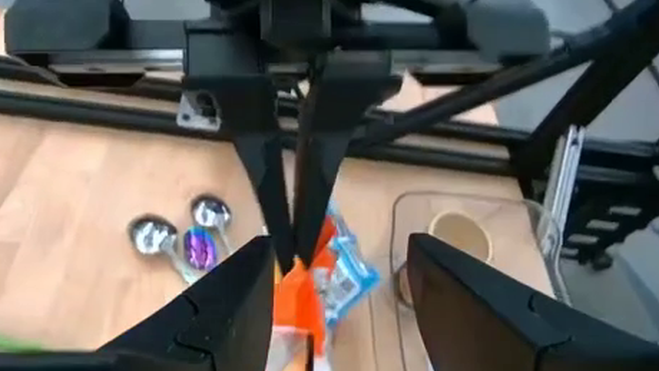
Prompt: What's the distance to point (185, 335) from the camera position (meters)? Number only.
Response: 0.061

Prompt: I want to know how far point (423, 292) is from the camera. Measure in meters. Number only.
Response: 0.097

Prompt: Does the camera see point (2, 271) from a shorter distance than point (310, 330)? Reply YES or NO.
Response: NO.

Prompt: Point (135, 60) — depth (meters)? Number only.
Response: 0.162

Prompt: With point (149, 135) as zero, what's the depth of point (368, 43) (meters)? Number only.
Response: -0.361

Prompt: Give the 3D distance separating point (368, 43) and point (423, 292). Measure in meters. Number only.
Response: 0.099

